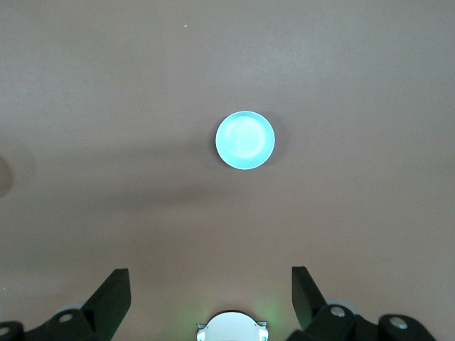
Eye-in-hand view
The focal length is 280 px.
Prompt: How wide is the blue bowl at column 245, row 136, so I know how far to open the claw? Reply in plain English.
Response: The blue bowl at column 245, row 136 measures 12.1 cm across.

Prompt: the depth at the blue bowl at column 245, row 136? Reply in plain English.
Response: The estimated depth of the blue bowl at column 245, row 136 from the camera is 59.4 cm.

